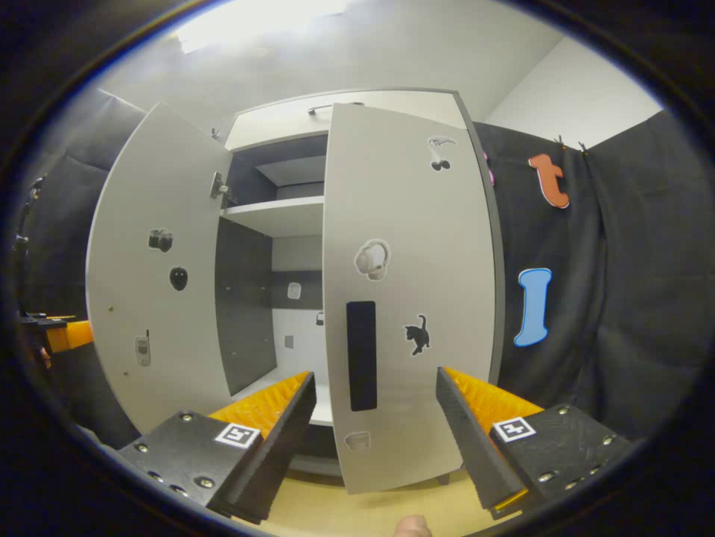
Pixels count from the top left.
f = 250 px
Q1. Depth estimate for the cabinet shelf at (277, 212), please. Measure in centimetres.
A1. Close to 44.7 centimetres.

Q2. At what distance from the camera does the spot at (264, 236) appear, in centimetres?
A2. Maybe 62.3 centimetres.

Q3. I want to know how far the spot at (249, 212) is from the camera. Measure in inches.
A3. Its depth is about 17.0 inches.

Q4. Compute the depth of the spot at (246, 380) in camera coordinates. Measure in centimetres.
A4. I'd estimate 47.0 centimetres.

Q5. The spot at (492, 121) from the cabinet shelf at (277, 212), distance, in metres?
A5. I get 2.257 metres.

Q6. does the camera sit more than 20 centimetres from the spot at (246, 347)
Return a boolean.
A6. True

